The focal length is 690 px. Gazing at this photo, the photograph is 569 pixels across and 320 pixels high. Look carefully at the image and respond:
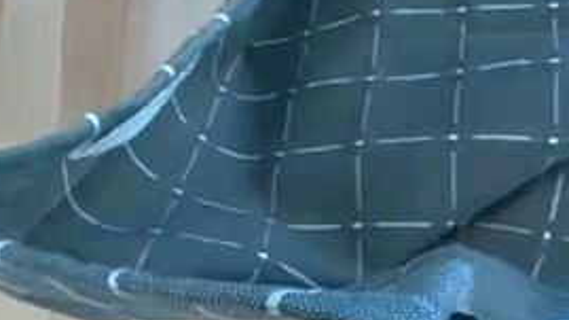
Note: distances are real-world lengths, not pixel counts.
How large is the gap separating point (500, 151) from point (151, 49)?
0.162 m

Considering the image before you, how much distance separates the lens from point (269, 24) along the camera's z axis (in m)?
0.314

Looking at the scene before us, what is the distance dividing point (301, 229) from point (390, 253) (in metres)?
0.037

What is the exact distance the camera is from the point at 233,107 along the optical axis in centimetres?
29.2

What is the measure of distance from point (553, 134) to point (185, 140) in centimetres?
14.1

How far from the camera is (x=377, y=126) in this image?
0.283m

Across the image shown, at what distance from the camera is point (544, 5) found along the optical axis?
0.919ft

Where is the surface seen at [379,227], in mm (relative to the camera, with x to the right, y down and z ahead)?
(39, 27, 270)

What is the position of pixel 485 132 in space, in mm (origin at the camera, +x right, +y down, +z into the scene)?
(80, -11, 267)

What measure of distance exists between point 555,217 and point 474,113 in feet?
0.173

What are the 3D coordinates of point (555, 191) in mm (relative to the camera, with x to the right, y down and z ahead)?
(109, 12, 263)

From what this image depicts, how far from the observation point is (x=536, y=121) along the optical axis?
262 mm

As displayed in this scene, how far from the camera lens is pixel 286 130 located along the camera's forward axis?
29.5cm

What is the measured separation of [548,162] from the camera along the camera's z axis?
10.18 inches

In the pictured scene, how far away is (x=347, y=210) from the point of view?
27.6cm

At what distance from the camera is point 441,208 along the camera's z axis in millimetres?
265

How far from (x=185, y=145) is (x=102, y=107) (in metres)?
0.076

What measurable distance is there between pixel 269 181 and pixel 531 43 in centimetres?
12.2
